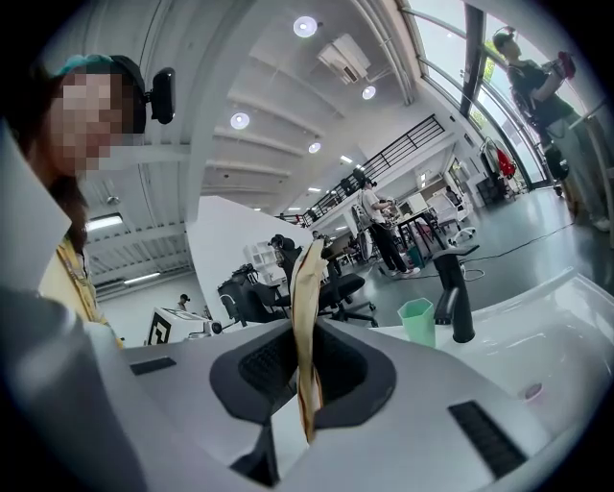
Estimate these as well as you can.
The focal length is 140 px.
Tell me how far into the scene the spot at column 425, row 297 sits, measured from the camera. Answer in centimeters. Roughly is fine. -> 113 centimeters.
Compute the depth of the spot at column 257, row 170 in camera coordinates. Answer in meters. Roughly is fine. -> 5.97 meters.
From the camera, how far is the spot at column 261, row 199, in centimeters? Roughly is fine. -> 790 centimeters.
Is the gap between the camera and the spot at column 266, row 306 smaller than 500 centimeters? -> Yes.
